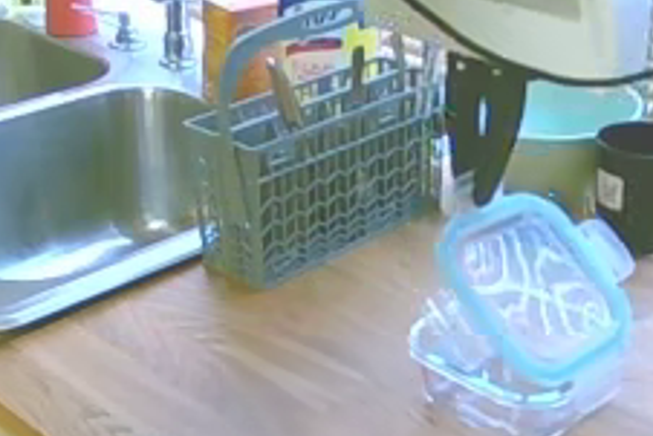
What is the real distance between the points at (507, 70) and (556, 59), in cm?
4.4
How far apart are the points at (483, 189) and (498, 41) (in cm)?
10.0
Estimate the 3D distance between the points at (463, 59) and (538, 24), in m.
0.069
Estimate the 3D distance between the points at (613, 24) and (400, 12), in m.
0.161
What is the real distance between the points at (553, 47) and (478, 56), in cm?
6.3
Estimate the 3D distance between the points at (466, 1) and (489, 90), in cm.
5.6
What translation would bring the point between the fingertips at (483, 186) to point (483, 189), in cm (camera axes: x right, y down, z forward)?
-0.1, 0.3, -1.5
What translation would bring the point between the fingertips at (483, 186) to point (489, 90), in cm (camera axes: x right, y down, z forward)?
0.1, -5.5, -4.5
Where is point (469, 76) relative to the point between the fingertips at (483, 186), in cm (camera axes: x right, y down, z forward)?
-1.2, -6.6, -3.7
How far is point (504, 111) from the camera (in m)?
0.696
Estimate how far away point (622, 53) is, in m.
0.620
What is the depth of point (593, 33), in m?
0.626
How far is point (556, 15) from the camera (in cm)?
64.0
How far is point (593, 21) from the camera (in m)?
0.624
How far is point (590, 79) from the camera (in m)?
0.638
